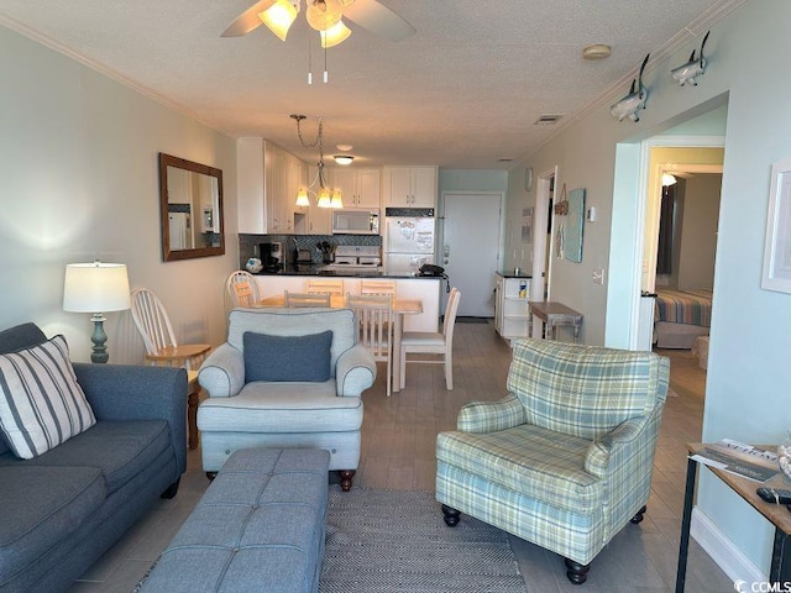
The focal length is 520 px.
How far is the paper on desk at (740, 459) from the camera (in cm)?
161.4
